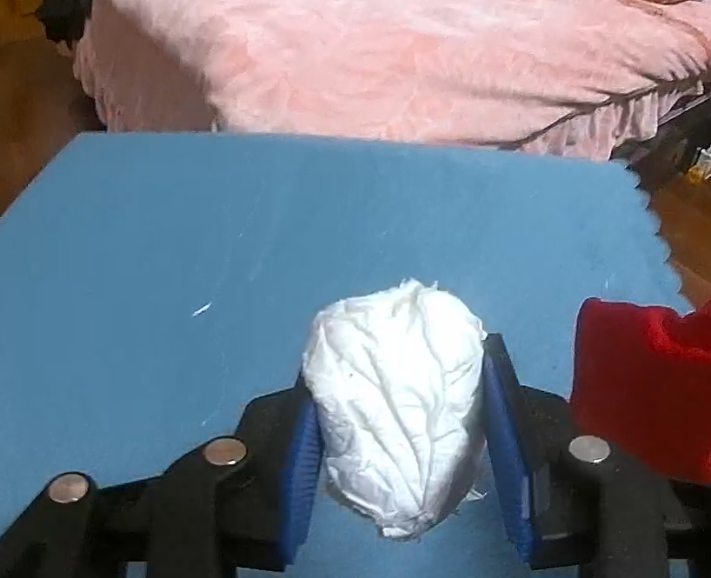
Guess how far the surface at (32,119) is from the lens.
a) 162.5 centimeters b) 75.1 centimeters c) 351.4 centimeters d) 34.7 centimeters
a
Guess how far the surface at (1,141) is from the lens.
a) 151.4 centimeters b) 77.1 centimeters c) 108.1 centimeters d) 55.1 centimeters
a
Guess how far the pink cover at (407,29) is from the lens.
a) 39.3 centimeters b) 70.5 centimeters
b
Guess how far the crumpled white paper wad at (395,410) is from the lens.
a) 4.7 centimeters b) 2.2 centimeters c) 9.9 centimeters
c
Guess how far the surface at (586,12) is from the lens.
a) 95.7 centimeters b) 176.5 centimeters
a
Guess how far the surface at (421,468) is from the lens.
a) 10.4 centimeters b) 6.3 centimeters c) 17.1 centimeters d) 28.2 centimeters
a
